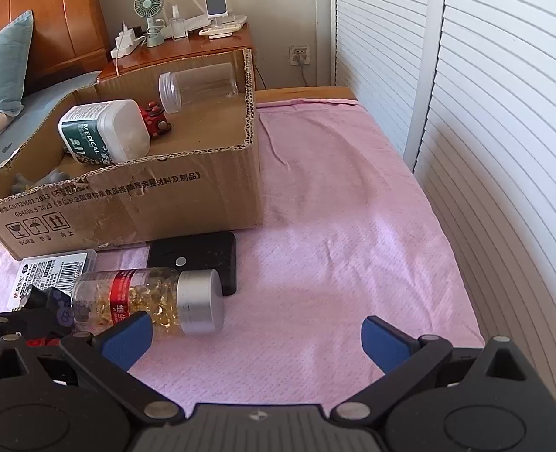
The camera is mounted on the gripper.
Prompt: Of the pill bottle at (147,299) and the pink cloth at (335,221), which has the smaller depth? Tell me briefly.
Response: The pill bottle, I think.

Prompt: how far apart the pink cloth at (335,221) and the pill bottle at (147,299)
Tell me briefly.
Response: approx 153 millimetres

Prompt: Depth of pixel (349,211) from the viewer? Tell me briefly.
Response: About 262 millimetres from the camera.

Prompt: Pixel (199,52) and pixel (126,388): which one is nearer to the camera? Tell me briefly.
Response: I'd say pixel (126,388).

